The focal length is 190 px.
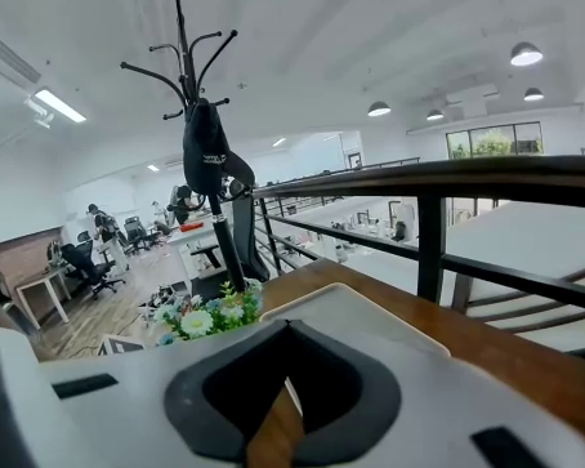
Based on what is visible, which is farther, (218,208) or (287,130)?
(287,130)

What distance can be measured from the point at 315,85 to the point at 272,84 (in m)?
0.959

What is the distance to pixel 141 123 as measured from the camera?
2.822m

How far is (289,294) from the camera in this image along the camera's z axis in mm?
527

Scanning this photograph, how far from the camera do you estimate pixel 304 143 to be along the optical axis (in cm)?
457.9

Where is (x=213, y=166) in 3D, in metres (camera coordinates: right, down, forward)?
(-0.220, -0.186, 0.498)

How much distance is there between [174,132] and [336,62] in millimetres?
3552

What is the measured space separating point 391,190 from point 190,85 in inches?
26.22

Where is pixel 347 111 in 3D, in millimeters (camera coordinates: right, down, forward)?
(1336, -2939, 4124)

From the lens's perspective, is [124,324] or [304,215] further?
[304,215]

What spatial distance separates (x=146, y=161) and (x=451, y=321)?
467.4cm

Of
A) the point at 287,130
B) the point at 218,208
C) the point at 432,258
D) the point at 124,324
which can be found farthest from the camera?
the point at 287,130

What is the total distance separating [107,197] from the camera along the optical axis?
11.235 ft

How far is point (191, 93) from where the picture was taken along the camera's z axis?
1.539 ft

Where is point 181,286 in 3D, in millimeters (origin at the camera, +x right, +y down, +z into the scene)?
(-1369, 662, 2164)

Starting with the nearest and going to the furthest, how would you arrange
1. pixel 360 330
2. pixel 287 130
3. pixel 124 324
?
pixel 360 330 → pixel 124 324 → pixel 287 130

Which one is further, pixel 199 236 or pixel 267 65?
pixel 267 65

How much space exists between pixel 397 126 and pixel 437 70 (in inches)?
72.41

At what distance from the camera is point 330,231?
0.834m

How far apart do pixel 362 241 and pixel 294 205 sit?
3.607m

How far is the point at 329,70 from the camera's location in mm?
3275

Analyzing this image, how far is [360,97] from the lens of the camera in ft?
13.142

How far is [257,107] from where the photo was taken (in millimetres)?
3474
